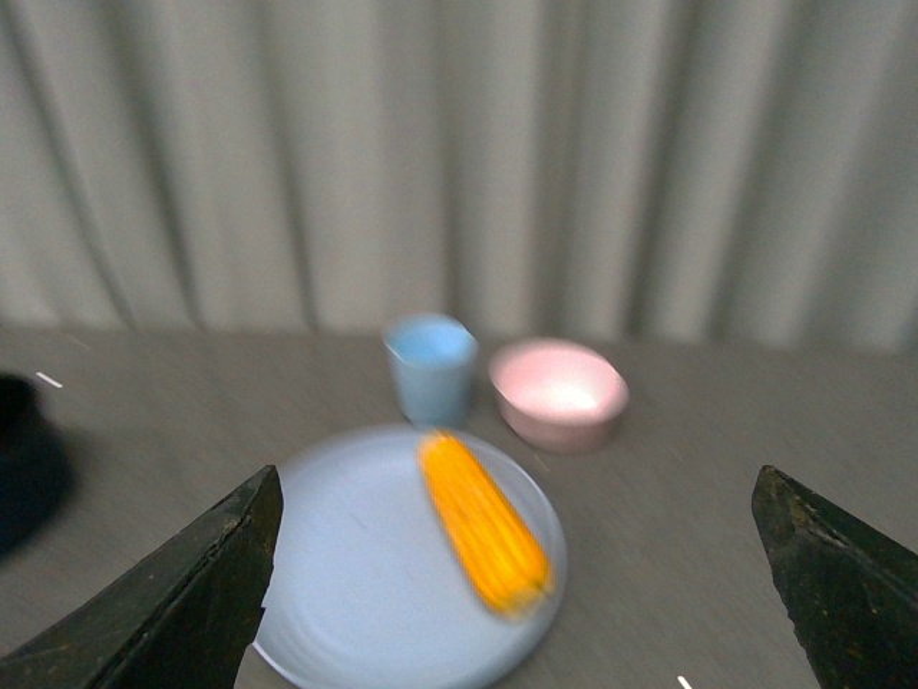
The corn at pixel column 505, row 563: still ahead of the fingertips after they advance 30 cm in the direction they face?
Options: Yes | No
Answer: No
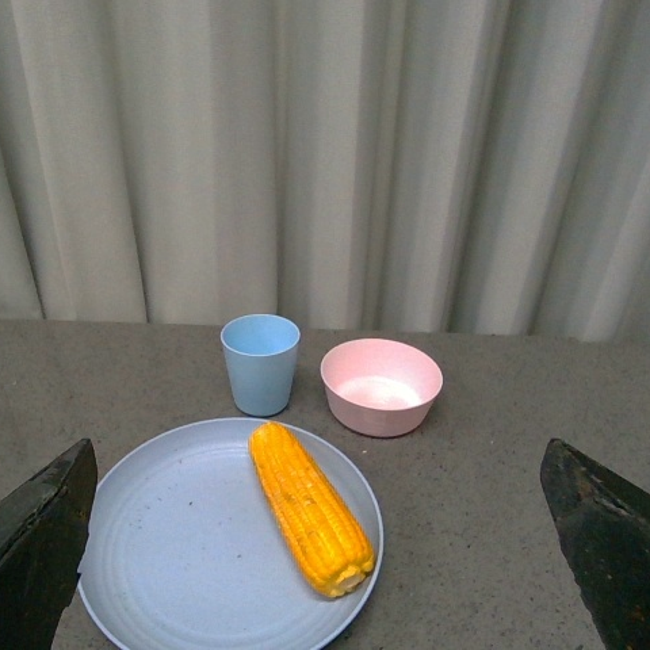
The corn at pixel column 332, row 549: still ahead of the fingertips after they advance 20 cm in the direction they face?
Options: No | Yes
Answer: No
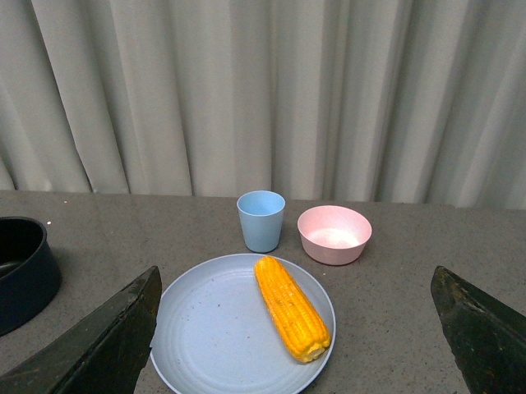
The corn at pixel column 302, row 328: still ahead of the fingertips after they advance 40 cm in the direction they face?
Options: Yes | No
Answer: No
